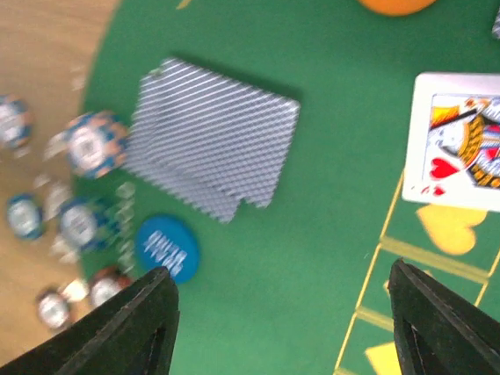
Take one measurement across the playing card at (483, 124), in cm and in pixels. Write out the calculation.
Physical size ≈ 6.2 cm
Endpoints: (482, 208), (485, 74)
Size in pixels = √((485 - 482)² + (208 - 74)²) = 134 px
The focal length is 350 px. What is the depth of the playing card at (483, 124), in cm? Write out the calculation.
Depth = focal length · physical size / size in pixels = 350 · 6.2 / 134 = 16.2 cm
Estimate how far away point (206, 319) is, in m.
0.232
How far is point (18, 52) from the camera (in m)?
0.243
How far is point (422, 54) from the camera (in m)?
0.159
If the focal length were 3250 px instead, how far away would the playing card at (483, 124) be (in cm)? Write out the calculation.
Depth = focal length · physical size / size in pixels = 3250 · 6.2 / 134 = 150.4 cm
